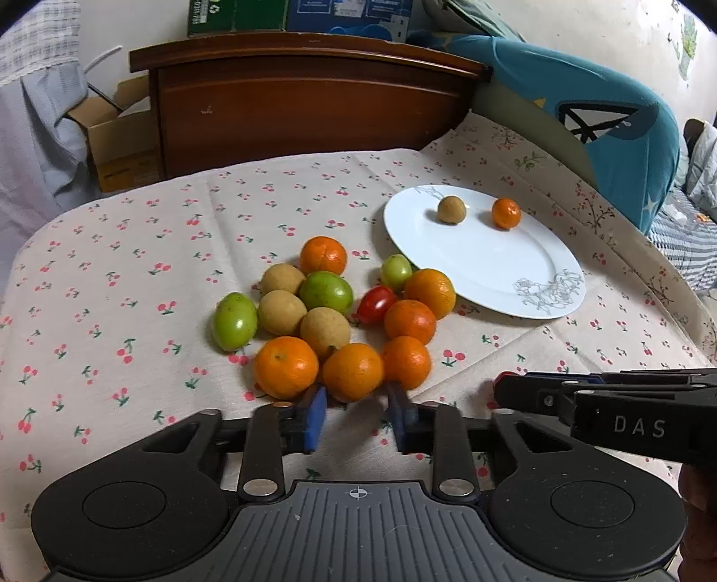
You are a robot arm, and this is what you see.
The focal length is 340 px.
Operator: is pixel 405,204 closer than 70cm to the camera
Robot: Yes.
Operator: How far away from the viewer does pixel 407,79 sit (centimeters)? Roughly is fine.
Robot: Approx. 38cm.
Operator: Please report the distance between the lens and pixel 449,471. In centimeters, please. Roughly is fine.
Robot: Approx. 7cm.
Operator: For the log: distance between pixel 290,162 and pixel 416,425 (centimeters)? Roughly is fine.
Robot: Approx. 36cm.
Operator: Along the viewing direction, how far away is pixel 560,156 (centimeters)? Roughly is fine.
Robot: Approx. 33cm.
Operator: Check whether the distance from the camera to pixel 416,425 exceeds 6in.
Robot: No.
